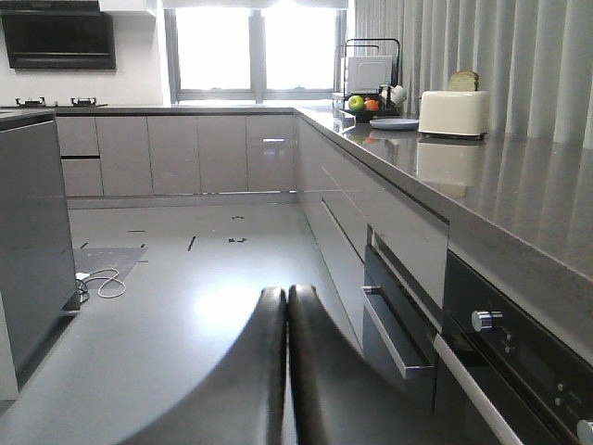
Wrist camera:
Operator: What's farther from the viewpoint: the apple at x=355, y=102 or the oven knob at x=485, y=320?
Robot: The apple, by depth.
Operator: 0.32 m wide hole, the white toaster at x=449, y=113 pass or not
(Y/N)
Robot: Y
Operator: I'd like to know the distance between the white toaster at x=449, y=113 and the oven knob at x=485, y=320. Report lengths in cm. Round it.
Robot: About 105 cm.
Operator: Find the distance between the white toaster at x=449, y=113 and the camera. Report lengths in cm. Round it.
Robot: The depth is 159 cm.
